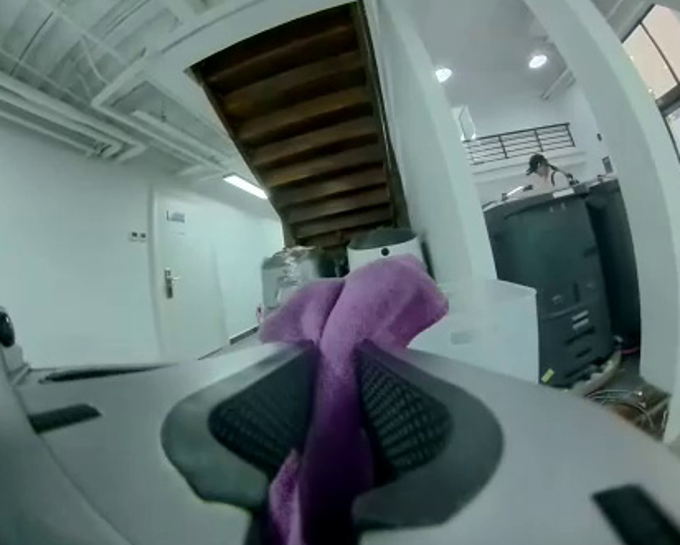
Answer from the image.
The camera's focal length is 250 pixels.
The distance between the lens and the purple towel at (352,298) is 12 centimeters.
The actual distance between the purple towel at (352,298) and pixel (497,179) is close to 672 centimeters.
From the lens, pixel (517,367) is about 38 centimeters away.
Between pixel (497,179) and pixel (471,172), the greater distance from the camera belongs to pixel (497,179).
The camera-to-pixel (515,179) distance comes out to 509 centimeters.
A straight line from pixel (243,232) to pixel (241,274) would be 78 centimeters long.
